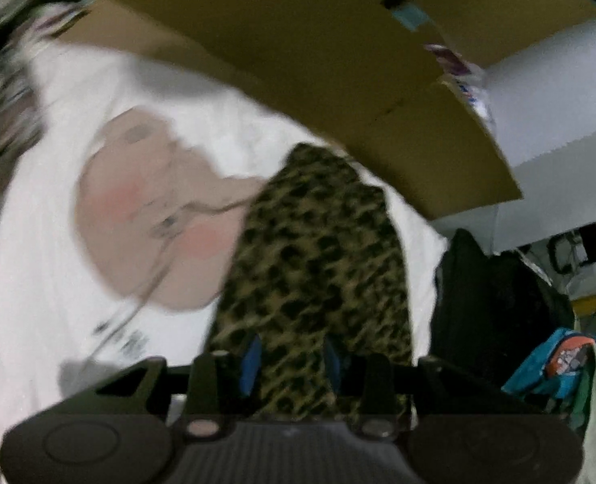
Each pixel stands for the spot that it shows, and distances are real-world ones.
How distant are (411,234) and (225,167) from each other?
32.2cm

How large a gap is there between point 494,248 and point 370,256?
393 millimetres

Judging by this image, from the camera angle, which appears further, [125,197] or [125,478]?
[125,197]

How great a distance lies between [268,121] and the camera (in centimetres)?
35.2

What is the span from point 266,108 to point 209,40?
14.7 centimetres

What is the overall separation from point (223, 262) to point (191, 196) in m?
0.069

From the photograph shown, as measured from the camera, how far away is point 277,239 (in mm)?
286

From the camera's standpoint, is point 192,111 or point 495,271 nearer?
point 192,111

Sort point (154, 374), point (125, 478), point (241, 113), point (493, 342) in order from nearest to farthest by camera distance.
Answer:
1. point (125, 478)
2. point (154, 374)
3. point (241, 113)
4. point (493, 342)

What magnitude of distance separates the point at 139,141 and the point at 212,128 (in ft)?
0.270

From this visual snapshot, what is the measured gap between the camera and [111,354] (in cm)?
19.2

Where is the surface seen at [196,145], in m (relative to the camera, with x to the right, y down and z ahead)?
(-0.103, -0.101, 0.288)

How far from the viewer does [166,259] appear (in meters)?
0.242

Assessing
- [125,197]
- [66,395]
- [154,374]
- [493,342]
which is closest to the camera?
[154,374]

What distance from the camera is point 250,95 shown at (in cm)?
36.9

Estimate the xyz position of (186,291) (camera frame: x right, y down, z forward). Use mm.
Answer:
(-95, 41, 244)

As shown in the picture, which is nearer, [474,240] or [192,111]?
[192,111]

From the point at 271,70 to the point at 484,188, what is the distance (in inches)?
14.74

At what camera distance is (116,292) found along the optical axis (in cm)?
21.0

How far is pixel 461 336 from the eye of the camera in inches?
17.24

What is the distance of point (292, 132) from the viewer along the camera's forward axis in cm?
36.7

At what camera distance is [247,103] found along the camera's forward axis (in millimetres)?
345

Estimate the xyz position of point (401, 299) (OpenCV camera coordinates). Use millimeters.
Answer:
(134, 73, 371)
